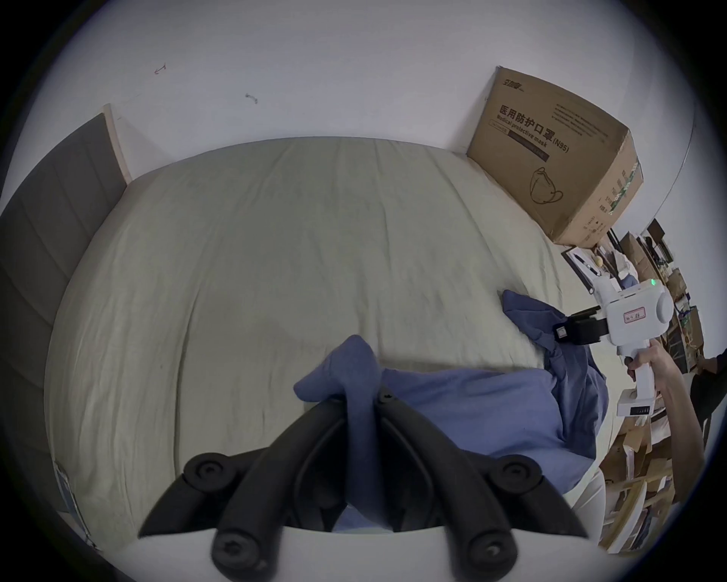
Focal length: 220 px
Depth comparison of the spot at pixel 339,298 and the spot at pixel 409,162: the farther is the spot at pixel 409,162.
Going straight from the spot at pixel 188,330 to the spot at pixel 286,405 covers 16.2 cm.
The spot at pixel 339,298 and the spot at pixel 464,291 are 19.4 cm apart.
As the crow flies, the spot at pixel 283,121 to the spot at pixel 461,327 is 81.5 cm.
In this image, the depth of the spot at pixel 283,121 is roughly 56.0 cm.
